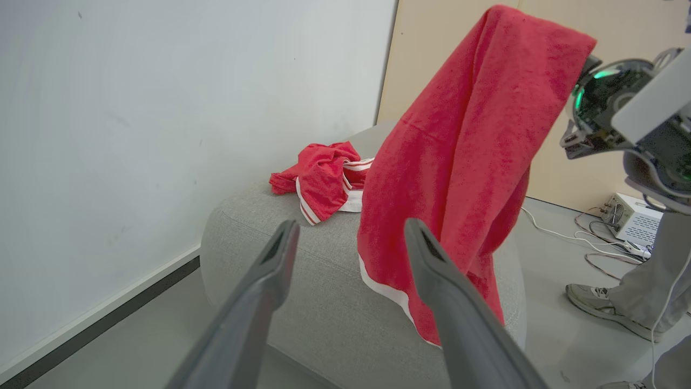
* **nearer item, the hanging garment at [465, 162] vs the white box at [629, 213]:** the hanging garment
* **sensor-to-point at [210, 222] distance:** 0.485 metres
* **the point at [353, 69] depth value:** 1.224 metres
